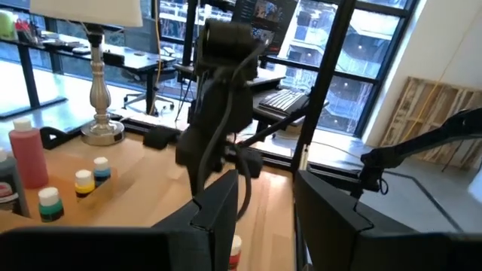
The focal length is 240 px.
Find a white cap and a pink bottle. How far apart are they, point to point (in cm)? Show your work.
White cap: pixel (49, 193), depth ≈ 42.5 cm
Pink bottle: pixel (25, 141), depth ≈ 50.8 cm
Gap in the image plane ≈ 14.6 cm
Depth gap = 50.8 − 42.5 = 8.3 cm
Total distance = √(gap in the image plane² + depth gap²) = √(14.6² + 8.3²) = 16.8 cm
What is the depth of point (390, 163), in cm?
76.4
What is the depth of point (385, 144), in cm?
343.1
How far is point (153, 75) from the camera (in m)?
2.368
